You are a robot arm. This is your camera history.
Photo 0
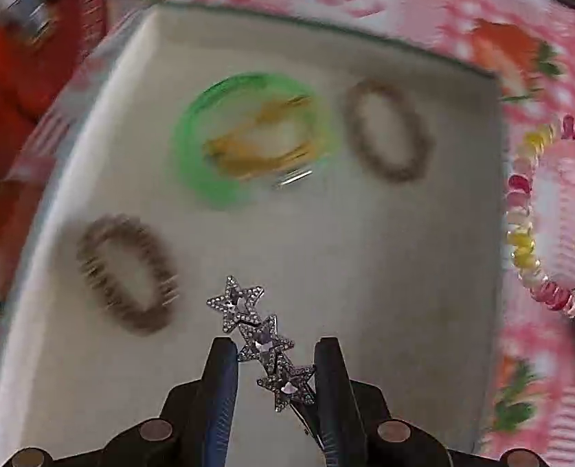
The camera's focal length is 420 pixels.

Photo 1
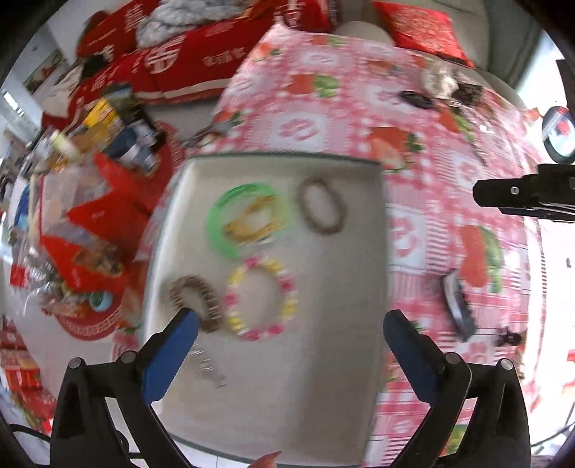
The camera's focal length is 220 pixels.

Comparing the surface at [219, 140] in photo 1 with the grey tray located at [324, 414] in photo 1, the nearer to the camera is the grey tray located at [324, 414] in photo 1.
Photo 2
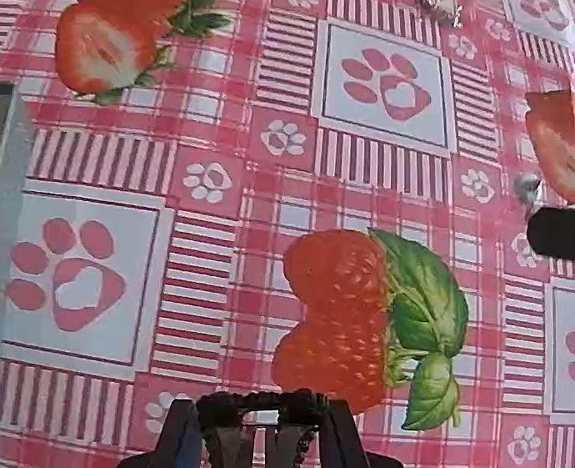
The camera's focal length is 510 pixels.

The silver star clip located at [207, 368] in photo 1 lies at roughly 17.6 cm from the camera.
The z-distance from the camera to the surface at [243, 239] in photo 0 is 20.1 cm.
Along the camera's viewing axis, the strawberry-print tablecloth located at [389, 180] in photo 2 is 23.2 cm out.
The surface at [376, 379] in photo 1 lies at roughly 14.5 cm from the camera.
